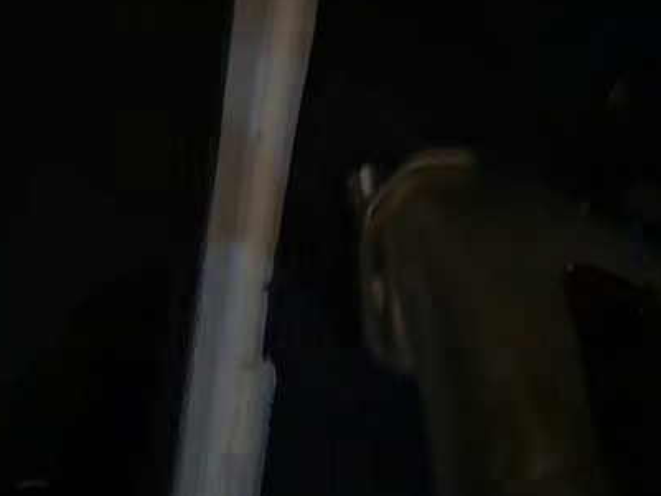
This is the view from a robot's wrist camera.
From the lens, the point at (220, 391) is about 25.1 in away.
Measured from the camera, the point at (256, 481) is 26.6 in away.
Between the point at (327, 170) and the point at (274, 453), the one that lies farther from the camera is the point at (274, 453).
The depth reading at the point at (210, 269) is 23.7 in.
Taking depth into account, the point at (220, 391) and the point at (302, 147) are 9.5 in apart.
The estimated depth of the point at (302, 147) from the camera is 22.7 in.
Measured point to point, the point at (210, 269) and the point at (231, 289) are 1.0 in apart.
